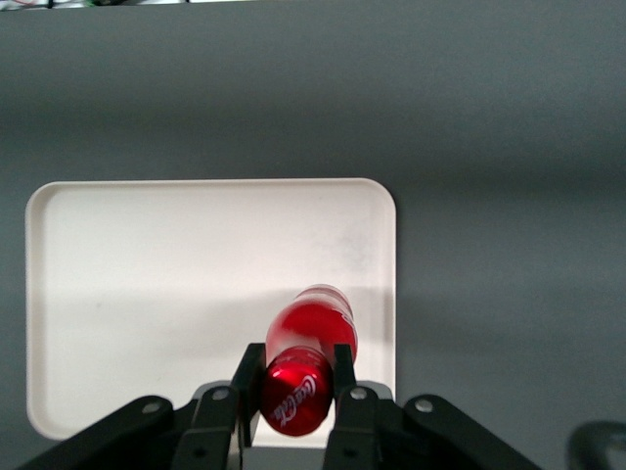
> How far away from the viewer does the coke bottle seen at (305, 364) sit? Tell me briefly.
About 13.5 cm from the camera.
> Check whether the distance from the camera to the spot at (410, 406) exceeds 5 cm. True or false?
true
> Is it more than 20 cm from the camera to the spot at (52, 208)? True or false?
true
